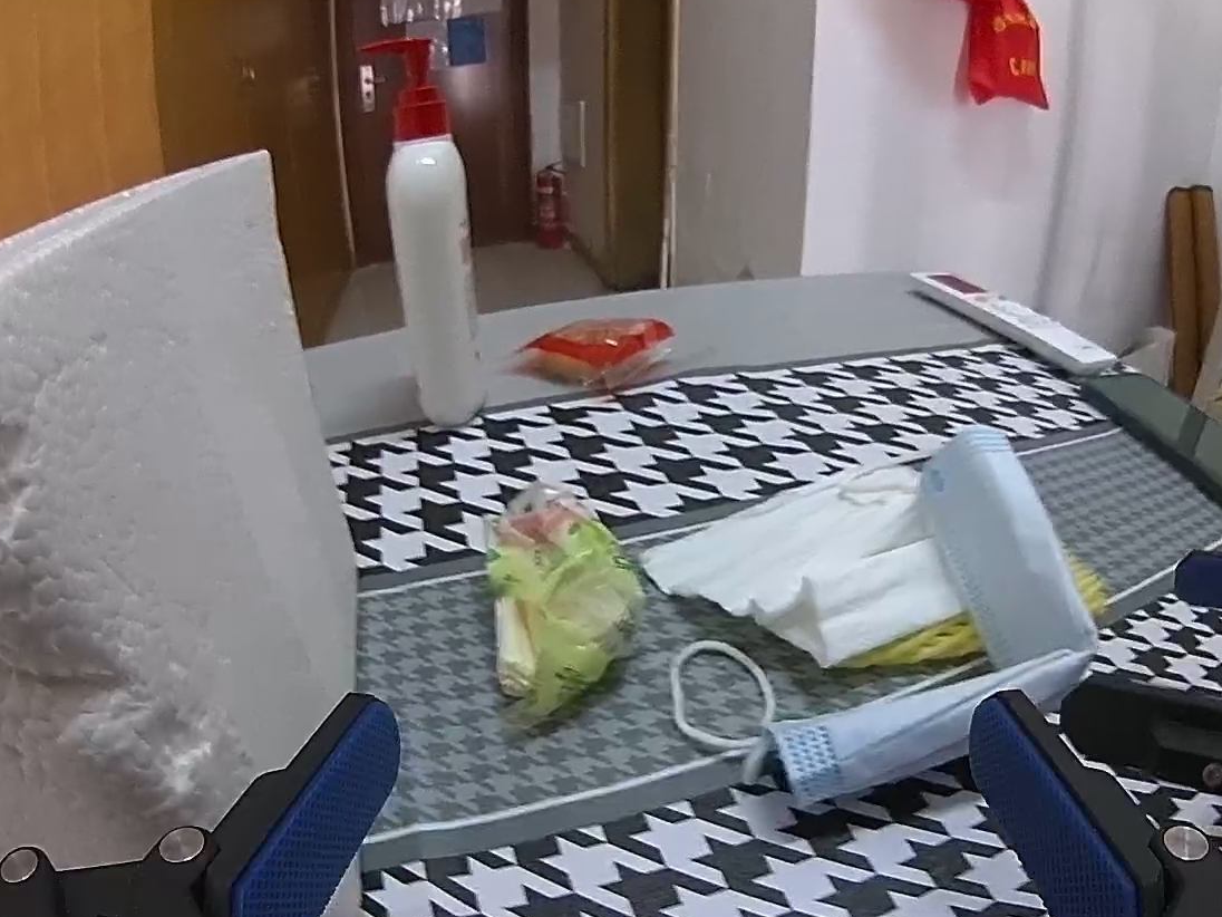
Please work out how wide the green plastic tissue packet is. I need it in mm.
About 46 millimetres across.
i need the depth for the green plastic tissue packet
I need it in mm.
It's roughly 197 millimetres from the lens.
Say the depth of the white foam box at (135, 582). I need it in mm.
Looks like 76 millimetres.
